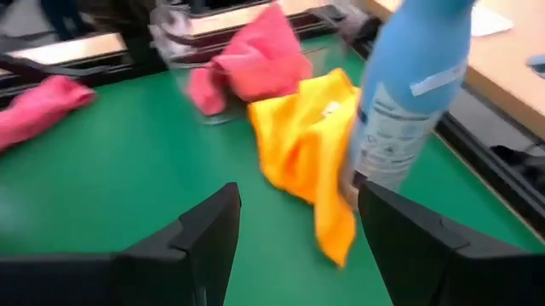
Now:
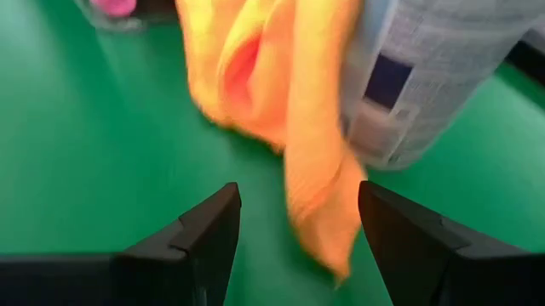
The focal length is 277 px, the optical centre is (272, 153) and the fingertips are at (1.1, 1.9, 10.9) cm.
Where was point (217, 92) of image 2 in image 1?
[277, 171]
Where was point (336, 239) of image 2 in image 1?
[339, 247]
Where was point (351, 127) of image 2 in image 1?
[347, 196]
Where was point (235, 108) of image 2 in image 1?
[287, 180]
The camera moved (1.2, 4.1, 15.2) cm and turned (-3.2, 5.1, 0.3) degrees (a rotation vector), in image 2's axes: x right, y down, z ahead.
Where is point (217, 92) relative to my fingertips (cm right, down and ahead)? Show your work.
Same point in image 1: (277, 171)
Lens distortion: small
Without the rotation = (277, 171) rotated by (3.2, -5.1, -0.3) degrees = (252, 156)
Disparity in y = 156 - 92 = 64 px
Pixels from centre = 156 - 153 = 3 px
Depth = (focal length * move down - pixels from centre * move ahead) / disparity = (277 * 4.1 - 3 * 15.2) / 64 = (1135.7 - 45.6) / 64 = 1090.1 / 64 = 17.0 cm
Right of the camera = (x - centre x) * depth / focal length = (217 - 272) * 17.0 / 277 = -3.4 cm
Down from the camera = (y - centre y) * depth / focal length = (92 - 153) * 17.0 / 277 = -3.7 cm
From the fingertips = (right, down, depth) - fingertips = (-3.4, -3.7, 17.0) - (1.1, 1.9, 10.9) = (-4.5, -5.6, 6.1) cm
Between the fingers? no
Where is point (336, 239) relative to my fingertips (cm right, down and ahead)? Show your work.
Same point in image 1: (339, 247)
Lens distortion: small
Without the rotation = (339, 247) rotated by (3.2, -5.1, -0.3) degrees = (313, 228)
Disparity in x = 313 - 336 = -23 px
Pixels from centre = 313 - 272 = 41 px
Depth = (focal length * move right - pixels from centre * move ahead) / disparity = (277 * 1.2 - 41 * 15.2) / (-23) = (332.4 - 623.2) / (-23) = -290.8 / (-23) = 12.6 cm
Right of the camera = (x - centre x) * depth / focal length = (336 - 272) * 12.6 / 277 = 2.9 cm
Down from the camera = (y - centre y) * depth / focal length = (239 - 153) * 12.6 / 277 = 3.9 cm
From the fingertips = (right, down, depth) - fingertips = (2.9, 3.9, 12.6) - (1.1, 1.9, 10.9) = (1.8, 2.0, 1.7) cm
Between the fingers? no
